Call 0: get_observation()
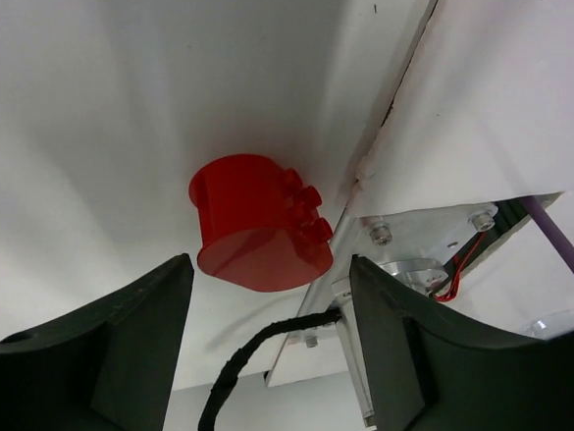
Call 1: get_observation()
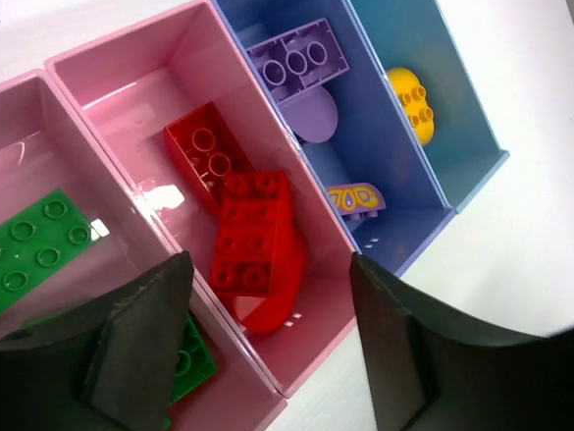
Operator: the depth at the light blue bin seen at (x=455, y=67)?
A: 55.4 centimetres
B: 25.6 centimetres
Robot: B
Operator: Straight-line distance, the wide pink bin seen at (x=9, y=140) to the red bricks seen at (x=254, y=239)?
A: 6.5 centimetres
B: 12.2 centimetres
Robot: B
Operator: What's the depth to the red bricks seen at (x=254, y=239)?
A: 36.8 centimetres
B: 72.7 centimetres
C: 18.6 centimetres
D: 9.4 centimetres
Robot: C
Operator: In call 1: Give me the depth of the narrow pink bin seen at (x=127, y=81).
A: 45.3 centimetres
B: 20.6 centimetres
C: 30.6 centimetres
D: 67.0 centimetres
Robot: B
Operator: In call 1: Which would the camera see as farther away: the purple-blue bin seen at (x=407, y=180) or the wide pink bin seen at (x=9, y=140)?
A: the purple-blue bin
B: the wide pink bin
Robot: A
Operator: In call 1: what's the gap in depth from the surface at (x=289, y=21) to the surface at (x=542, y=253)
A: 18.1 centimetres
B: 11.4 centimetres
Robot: A
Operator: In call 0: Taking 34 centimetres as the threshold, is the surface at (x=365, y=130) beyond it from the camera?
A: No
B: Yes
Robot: A
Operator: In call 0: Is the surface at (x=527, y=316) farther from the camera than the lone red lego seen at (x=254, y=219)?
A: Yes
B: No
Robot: A
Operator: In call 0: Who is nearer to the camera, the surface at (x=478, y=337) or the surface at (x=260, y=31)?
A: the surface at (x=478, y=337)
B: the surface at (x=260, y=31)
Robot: A
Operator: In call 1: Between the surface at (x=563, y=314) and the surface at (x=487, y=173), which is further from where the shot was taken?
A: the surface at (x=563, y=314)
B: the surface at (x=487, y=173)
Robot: A
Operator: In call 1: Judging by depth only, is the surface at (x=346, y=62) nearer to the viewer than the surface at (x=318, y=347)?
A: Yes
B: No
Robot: B
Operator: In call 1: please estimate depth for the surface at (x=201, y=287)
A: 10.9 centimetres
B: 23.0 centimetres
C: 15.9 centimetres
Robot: C
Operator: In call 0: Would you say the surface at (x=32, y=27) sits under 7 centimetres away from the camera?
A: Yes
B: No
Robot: B
